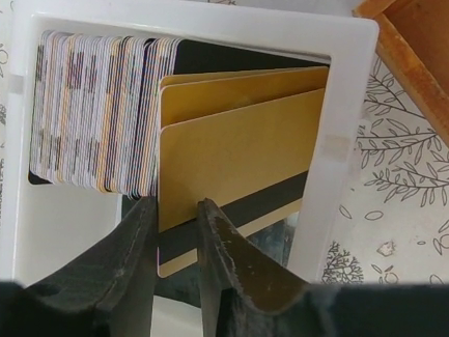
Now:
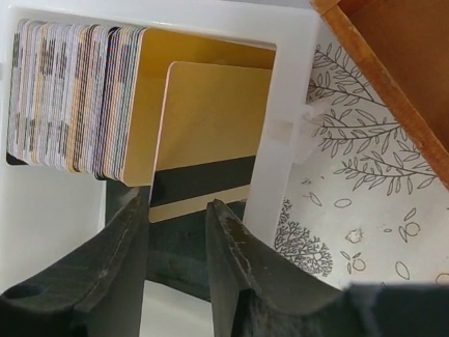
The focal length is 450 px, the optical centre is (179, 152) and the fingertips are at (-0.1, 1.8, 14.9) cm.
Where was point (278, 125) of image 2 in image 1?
[332, 141]
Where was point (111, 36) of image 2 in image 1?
[147, 49]
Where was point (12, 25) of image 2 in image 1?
[35, 36]
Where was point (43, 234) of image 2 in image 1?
[63, 254]
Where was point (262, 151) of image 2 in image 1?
[314, 169]
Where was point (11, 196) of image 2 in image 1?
[32, 216]
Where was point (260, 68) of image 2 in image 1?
[311, 81]
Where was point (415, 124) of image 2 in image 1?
out of view
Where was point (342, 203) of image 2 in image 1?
[373, 216]
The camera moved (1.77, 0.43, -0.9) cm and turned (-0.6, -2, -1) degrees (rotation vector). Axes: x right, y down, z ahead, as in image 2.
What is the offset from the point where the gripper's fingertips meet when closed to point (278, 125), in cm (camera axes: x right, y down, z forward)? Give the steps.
Same point in image 1: (332, 141)
Lens distortion: small
With the camera's turn undone = (332, 141) rotated by (0.6, 2, 1) degrees = (350, 139)
Shift in x = 350 - 278 = 72 px
Pixels from centre = 350 - 179 = 171 px
Depth = (focal length * move right - pixels from centre * move ahead) / shift = (450 * 1.77 - 171 * (-0.9)) / 72 = (796.5 - (-153.9)) / 72 = 950.4 / 72 = 13.2 cm
Right of the camera = (x - centre x) * depth / focal length = (278 - 179) * 13.2 / 450 = 2.9 cm
Down from the camera = (y - centre y) * depth / focal length = (125 - 152) * 13.2 / 450 = -0.8 cm
Offset = (right, down, depth) - fingertips = (2.9, -0.8, 13.2) - (-0.1, 1.8, 14.9) = (3.0, -2.6, -1.7) cm
Between the fingers? no
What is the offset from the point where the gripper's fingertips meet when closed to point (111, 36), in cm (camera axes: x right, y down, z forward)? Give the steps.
Same point in image 1: (147, 49)
Lens distortion: small
With the camera's turn undone = (147, 49) rotated by (0.6, 2, 1) degrees = (165, 44)
Shift in x = 165 - 111 = 54 px
Pixels from centre = 165 - 179 = -14 px
Depth = (focal length * move right - pixels from centre * move ahead) / shift = (450 * 1.77 - (-14) * (-0.9)) / 54 = (796.5 - 12.6) / 54 = 783.9 / 54 = 14.5 cm
Right of the camera = (x - centre x) * depth / focal length = (111 - 179) * 14.5 / 450 = -2.2 cm
Down from the camera = (y - centre y) * depth / focal length = (36 - 152) * 14.5 / 450 = -3.7 cm
Offset = (right, down, depth) - fingertips = (-2.2, -3.7, 14.5) - (-0.1, 1.8, 14.9) = (-2.1, -5.5, -0.4) cm
Between the fingers? no
